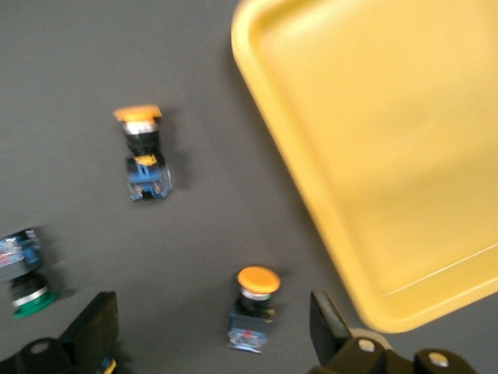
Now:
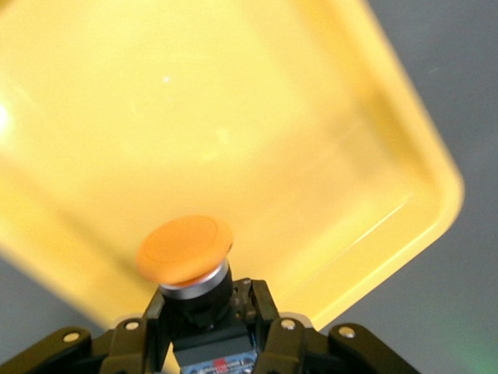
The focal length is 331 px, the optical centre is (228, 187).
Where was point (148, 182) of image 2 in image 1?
[377, 138]
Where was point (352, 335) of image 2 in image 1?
on the gripper
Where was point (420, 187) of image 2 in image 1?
out of view
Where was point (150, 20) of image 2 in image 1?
[421, 20]
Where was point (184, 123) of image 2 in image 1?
[418, 99]
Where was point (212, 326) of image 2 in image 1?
moved
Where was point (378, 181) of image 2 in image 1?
out of view
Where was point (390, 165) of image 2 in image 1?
out of view
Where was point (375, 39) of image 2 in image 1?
out of view
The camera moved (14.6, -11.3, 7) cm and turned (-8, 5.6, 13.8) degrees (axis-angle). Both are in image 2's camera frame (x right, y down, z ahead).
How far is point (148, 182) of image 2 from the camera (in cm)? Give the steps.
Same point in image 1: (377, 138)
Lens distortion: small
Without the rotation = (377, 138) rotated by (8, -5.6, -13.8) degrees = (323, 62)
Shift in x = 323 - 148 = 175 px
Pixels from centre = 323 - 228 = 95 px
Depth = (focal length * move right - pixels from centre * move ahead) / shift = (331 * 14.6 - 95 * 7) / 175 = (4832.6 - 665) / 175 = 4167.6 / 175 = 23.8 cm
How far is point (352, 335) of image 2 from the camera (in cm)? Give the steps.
Same point in image 1: it moves with the camera, so can't triangulate
Depth by eye ~ 10.7 cm
